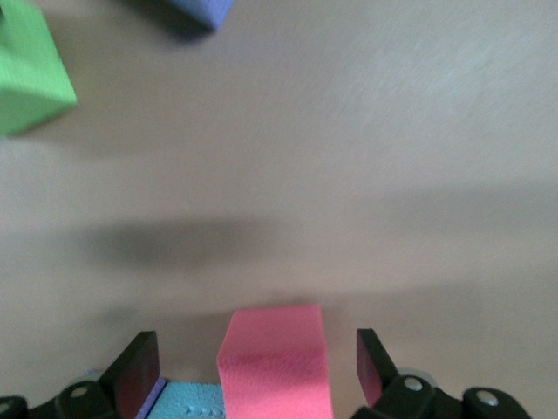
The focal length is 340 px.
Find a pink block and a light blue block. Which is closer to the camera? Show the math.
Pink block: pixel (272, 358), depth ≈ 17.6 cm
Light blue block: pixel (183, 401), depth ≈ 22.9 cm
Compare the depths: 17.6 < 22.9
Closer to the camera: pink block
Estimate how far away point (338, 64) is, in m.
0.207
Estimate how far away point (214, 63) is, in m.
0.210
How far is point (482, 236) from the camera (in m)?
0.218
